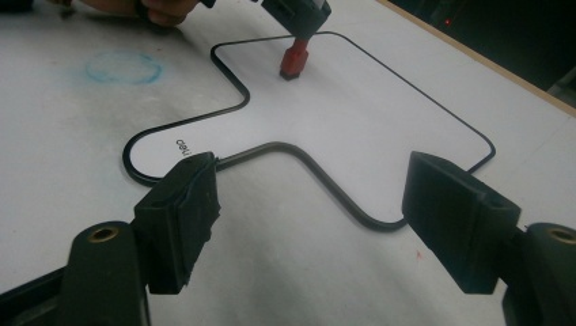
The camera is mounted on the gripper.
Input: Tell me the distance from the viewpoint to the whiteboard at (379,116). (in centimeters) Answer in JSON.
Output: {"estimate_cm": 23.3}
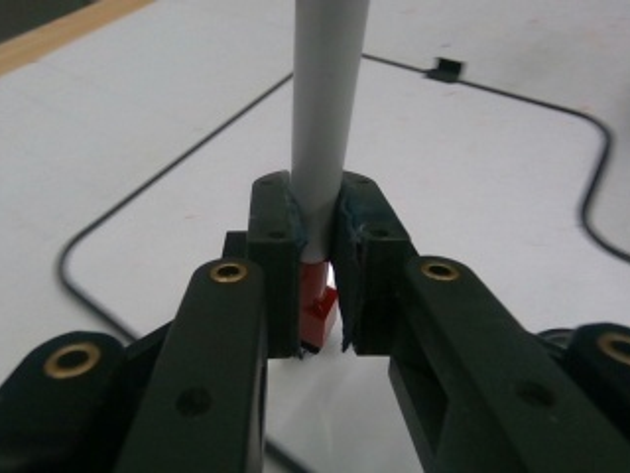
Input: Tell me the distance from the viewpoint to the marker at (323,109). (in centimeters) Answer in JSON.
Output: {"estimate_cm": 8.4}
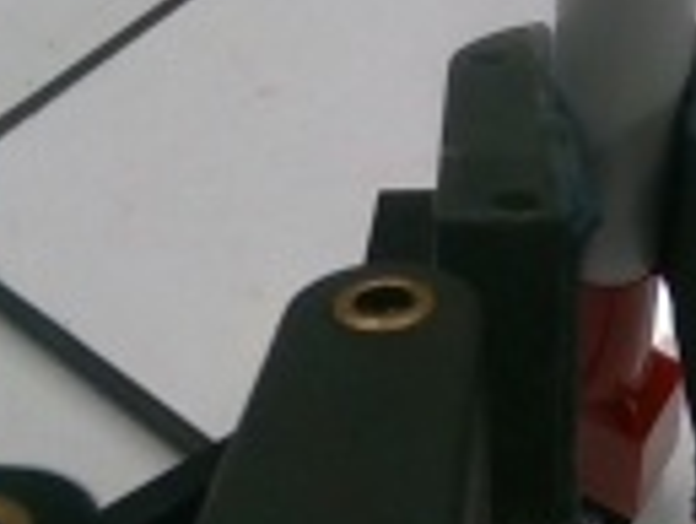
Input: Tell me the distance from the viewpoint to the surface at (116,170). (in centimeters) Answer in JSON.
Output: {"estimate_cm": 18.6}
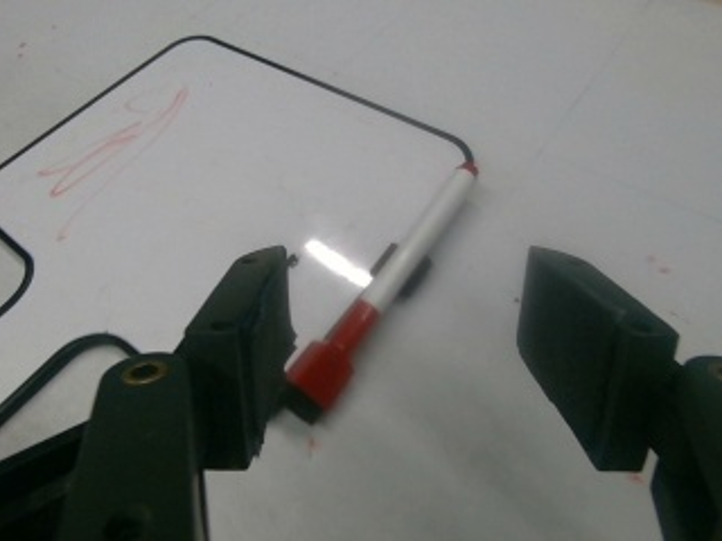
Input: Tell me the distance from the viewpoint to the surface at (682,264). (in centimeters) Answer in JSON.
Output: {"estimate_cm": 18.6}
